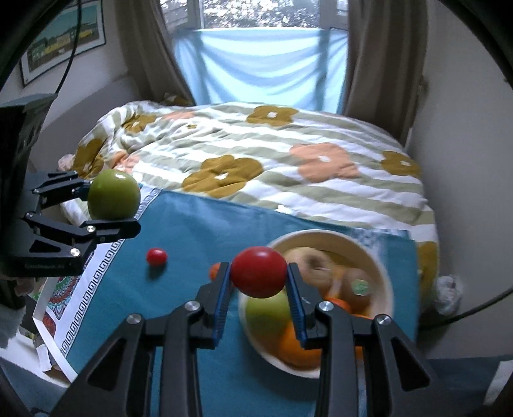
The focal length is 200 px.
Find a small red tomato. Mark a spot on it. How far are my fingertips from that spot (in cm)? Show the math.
Where the fingertips would meet: pixel (259, 273), depth ≈ 12.9 cm
Small red tomato: pixel (259, 272), depth ≈ 10.3 cm
Ahead = object depth - fingertip depth = 10.3 - 12.9 = -2.6 cm
Right of the fingertips ≈ 0.0 cm
Down from the fingertips ≈ -0.8 cm
Straight-line distance = sqrt(ahead^2 + right^2 + down^2) = sqrt((-2.6)^2 + 0.0^2 + (-0.8)^2) = 2.7 cm
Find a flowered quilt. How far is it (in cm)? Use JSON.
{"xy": [256, 154], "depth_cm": 76.1}
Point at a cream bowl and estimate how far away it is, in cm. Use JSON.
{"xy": [383, 276], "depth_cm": 22.4}
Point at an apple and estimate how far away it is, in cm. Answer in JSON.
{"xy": [114, 195], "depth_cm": 12.7}
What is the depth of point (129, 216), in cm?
14.5
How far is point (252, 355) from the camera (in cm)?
20.2
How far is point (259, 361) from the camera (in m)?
0.198
